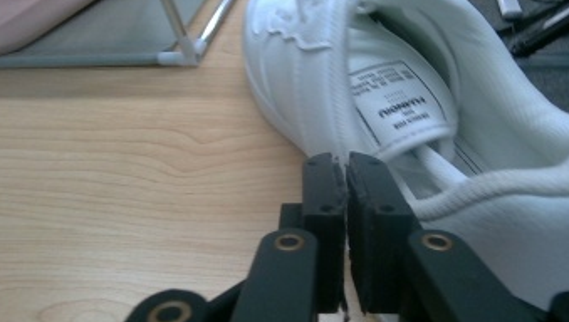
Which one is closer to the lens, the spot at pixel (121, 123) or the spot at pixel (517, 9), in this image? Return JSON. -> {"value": "spot at pixel (121, 123)"}
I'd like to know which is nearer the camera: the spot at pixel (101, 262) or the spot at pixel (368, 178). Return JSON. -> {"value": "spot at pixel (368, 178)"}
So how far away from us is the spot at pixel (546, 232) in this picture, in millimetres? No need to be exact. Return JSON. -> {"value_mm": 86}
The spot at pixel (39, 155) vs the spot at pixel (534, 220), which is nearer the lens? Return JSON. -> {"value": "spot at pixel (534, 220)"}
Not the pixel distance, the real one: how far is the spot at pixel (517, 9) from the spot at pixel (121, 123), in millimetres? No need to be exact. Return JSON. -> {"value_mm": 1489}
